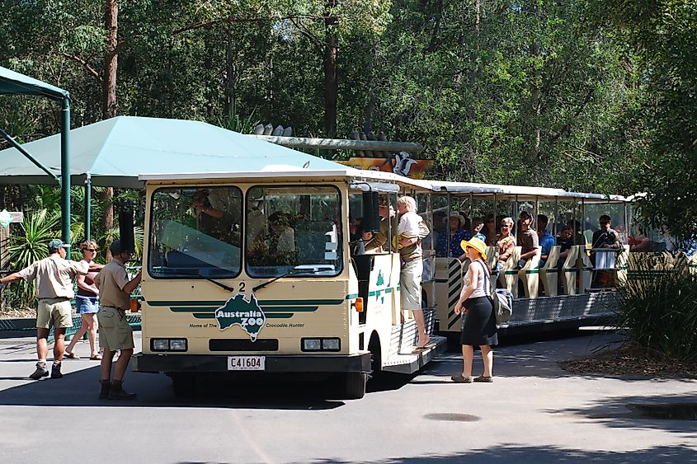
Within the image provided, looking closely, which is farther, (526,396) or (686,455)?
(526,396)

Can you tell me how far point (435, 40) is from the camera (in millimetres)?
34125

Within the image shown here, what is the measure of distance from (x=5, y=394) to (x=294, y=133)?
25.4 meters

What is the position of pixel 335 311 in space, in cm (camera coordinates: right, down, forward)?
(-13, 81, 1114)

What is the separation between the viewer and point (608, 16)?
55.4 feet

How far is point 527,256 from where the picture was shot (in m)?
18.4

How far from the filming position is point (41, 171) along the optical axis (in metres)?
19.4

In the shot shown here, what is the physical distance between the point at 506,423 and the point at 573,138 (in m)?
23.2

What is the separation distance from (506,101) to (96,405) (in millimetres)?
22196

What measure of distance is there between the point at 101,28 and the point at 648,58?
49.0ft

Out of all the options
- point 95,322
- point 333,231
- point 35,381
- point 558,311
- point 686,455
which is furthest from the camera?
point 558,311

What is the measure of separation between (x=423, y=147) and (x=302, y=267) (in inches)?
868

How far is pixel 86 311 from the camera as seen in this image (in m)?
15.5

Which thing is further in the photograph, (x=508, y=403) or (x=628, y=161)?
(x=628, y=161)

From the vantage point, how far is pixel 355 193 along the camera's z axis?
38.0 feet

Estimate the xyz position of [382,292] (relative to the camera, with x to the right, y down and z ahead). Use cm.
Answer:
(38, 68, 1255)

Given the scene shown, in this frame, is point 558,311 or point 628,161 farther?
point 628,161

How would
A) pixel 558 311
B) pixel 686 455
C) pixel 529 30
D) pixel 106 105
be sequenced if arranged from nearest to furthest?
1. pixel 686 455
2. pixel 558 311
3. pixel 106 105
4. pixel 529 30

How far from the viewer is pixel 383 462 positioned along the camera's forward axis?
8.48m

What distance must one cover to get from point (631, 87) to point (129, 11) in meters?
15.4

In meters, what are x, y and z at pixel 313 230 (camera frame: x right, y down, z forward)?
(-0.37, -0.02, 11.40)

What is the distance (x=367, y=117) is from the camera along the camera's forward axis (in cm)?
3453

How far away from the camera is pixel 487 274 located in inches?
530
